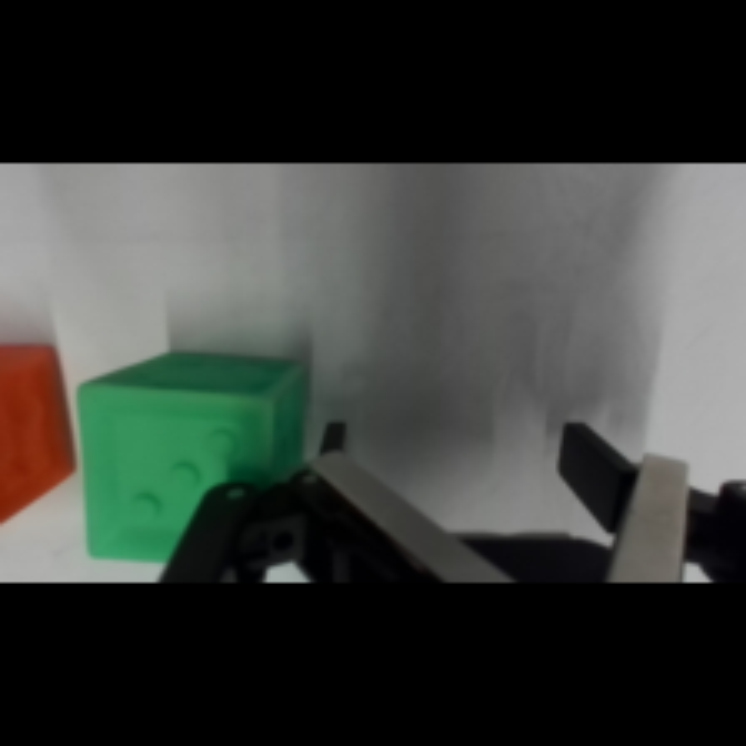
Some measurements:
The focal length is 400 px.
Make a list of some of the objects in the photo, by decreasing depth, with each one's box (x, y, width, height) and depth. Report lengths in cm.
1. red block: [0, 346, 73, 177], 13.8 cm
2. green block: [77, 353, 229, 210], 11.1 cm

